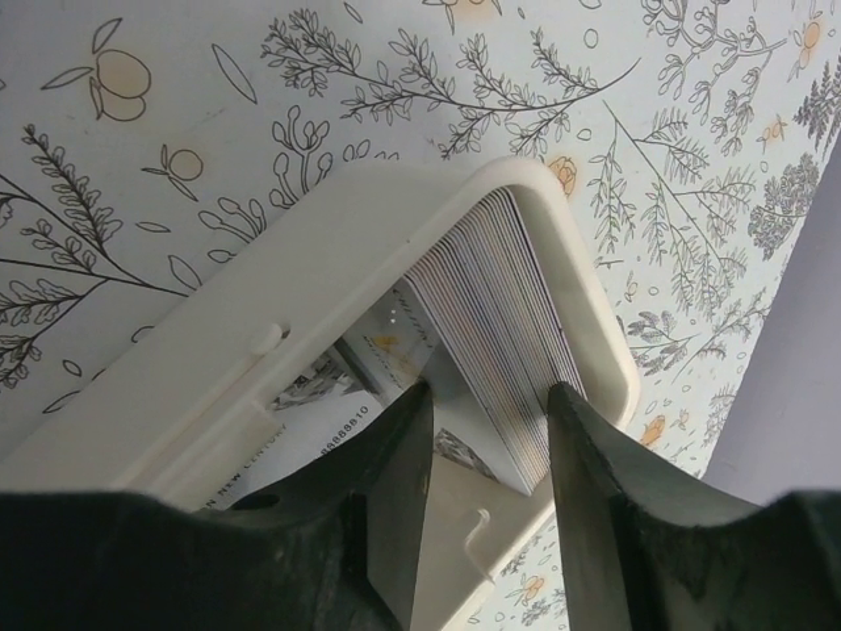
Does reaching the long white plastic tray at [167, 423] mean moving the hand left or right?
That's left.
